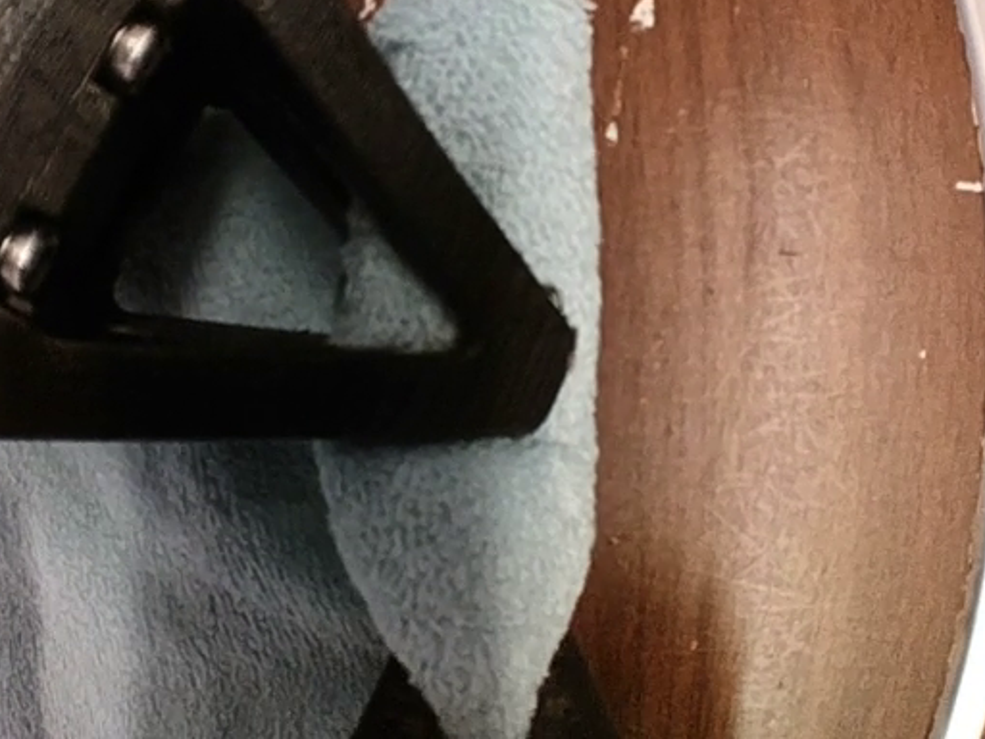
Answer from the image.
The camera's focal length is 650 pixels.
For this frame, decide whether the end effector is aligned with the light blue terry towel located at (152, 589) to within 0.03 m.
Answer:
no
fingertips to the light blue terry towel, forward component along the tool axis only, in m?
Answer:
0.009 m
